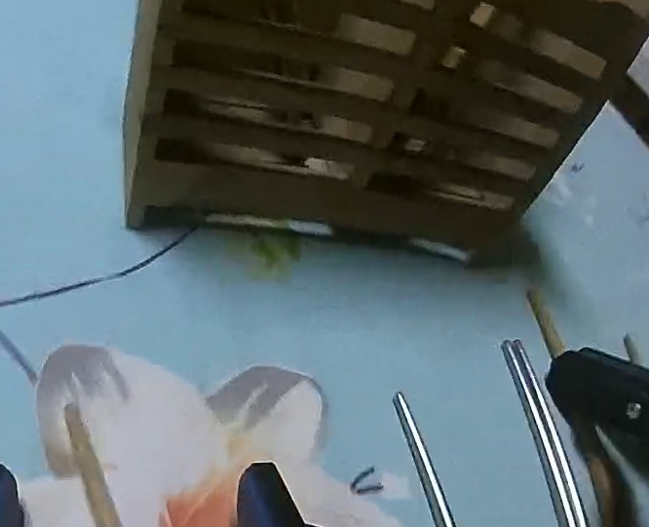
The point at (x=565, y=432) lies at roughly 197 millimetres from the camera.
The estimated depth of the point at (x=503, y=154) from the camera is 193 millimetres.
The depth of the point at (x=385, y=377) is 177 millimetres.
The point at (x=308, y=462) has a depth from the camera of 149 millimetres.
